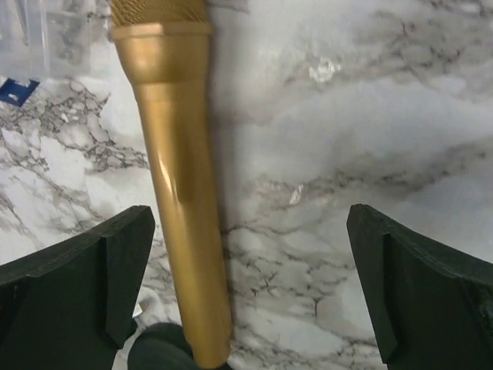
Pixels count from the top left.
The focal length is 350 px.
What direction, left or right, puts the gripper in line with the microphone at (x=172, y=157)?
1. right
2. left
2

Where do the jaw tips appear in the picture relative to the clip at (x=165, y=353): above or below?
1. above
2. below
1

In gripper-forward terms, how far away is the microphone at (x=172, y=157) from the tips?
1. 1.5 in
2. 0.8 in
1

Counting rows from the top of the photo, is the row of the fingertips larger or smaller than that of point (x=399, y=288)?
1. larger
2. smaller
2

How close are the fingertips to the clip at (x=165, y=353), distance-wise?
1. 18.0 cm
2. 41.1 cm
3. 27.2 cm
1

